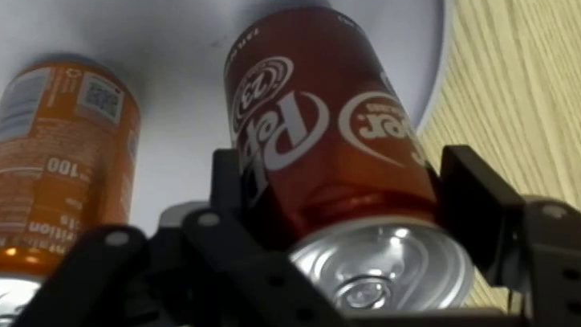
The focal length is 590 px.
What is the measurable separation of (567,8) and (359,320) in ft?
0.67

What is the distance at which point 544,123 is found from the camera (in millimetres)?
295

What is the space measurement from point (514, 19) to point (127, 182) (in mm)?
171

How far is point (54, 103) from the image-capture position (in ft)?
0.65

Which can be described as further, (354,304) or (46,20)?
(46,20)

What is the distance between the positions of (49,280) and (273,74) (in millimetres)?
96

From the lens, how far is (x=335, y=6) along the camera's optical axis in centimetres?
22.8

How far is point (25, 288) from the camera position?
0.15m

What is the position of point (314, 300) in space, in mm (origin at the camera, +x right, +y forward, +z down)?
(3, 95, 22)

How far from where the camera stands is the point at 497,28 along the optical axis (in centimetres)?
25.4

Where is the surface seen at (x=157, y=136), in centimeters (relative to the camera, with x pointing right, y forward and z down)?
(-5.9, 25.7, -1.2)

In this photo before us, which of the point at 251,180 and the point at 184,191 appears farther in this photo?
the point at 184,191

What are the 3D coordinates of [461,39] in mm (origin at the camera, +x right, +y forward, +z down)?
(71, 254, -53)

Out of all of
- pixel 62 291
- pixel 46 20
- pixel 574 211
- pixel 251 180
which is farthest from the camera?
pixel 46 20

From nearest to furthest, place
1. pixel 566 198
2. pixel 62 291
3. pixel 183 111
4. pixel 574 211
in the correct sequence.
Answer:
pixel 62 291
pixel 574 211
pixel 183 111
pixel 566 198

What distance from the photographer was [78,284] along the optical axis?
0.333 feet

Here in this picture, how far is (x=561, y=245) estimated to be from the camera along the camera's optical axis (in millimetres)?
122

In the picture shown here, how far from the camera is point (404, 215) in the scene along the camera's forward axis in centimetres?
13.6

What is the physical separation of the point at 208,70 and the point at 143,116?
3.6cm

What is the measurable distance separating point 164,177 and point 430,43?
5.17 inches

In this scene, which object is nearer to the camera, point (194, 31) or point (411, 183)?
point (411, 183)

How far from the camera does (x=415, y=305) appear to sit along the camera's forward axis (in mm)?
153

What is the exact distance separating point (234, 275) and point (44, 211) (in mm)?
89
